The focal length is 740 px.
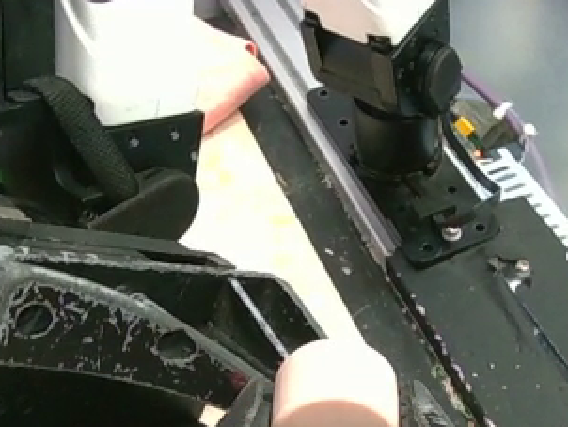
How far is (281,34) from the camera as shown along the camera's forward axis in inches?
26.87

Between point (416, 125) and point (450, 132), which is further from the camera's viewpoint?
point (450, 132)

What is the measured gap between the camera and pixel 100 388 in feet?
0.63

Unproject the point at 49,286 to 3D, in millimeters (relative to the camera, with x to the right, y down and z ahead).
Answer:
(-48, 15, 153)

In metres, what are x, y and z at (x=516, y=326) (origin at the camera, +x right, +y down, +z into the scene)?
(0.147, 0.071, 0.451)

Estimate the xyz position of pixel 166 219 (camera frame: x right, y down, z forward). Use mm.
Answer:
(-44, 3, 280)

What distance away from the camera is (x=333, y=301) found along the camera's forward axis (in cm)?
48.1

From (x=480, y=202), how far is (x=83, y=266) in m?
0.39

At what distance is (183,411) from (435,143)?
348 millimetres

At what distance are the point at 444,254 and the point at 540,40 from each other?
0.863 feet

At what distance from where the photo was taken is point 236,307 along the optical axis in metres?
0.21

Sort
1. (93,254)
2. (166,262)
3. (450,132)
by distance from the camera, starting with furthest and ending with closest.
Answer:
(450,132)
(166,262)
(93,254)

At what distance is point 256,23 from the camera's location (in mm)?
700

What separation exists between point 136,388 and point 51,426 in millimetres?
24

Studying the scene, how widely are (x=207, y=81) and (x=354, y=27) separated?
0.20 meters

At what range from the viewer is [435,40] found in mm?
444

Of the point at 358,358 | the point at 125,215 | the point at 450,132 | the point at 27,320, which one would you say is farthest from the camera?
the point at 450,132

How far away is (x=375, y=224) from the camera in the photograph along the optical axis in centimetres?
51.8

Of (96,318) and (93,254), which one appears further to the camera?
(93,254)

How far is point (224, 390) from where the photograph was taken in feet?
0.57

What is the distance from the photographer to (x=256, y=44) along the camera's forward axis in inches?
26.75

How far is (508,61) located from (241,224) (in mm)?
276

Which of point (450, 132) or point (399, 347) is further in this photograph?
point (450, 132)
